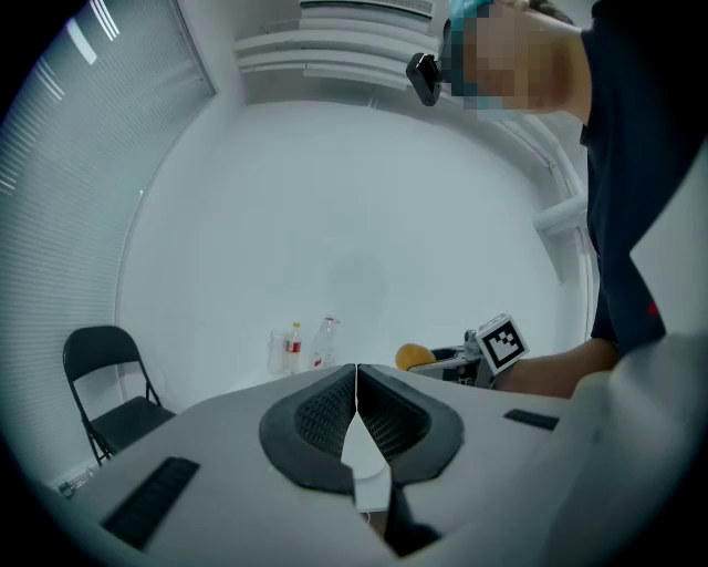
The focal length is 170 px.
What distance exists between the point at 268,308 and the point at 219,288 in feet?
0.99

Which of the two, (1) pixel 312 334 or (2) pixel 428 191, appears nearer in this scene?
(1) pixel 312 334

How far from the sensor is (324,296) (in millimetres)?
782

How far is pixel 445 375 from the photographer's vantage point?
0.692 feet

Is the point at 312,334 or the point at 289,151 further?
the point at 289,151

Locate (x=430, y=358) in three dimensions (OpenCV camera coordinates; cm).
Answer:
(13.0, 12.8, 25.7)

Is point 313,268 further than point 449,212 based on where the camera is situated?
No

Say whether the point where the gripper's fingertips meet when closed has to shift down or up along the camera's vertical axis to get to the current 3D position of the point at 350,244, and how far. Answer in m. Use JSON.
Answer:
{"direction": "up", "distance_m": 0.252}

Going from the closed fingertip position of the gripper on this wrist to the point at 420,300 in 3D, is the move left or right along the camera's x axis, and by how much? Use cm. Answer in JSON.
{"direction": "right", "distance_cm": 33.4}

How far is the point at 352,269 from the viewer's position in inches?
31.98

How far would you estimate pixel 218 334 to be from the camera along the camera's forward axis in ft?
2.29

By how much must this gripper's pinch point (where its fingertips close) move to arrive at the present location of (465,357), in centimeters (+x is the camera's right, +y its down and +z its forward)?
(16.2, 6.0, 10.8)

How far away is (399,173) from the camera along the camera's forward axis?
3.036ft

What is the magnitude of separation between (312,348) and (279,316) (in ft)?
0.72

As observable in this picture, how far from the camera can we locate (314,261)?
0.80 meters

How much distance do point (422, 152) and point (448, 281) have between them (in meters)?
0.95

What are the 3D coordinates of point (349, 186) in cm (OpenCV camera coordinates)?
(-3.4, -55.3, 87.3)

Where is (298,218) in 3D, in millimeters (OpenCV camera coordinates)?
(-299, -340, 818)

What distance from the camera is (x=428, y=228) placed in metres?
0.89

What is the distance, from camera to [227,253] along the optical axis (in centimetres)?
75.5

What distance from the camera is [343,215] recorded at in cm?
84.5

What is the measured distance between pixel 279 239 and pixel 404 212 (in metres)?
0.70

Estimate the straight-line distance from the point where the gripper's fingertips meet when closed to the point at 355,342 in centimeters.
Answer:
70.2

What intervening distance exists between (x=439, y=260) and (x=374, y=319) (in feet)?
1.61

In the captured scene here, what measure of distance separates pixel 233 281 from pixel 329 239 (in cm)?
53.5
